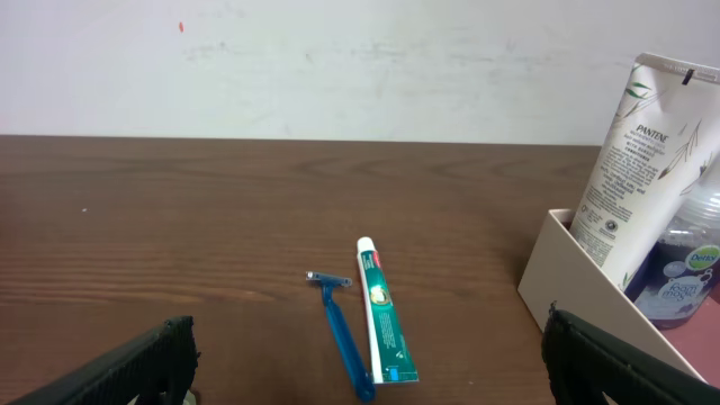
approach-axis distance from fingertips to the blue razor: 0.10 metres.
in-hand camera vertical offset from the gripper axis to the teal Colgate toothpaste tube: Down by 0.15 metres.
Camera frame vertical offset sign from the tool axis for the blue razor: Down.
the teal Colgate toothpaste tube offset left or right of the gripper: Right by 0.02 metres.
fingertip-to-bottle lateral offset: Right by 0.24 metres.
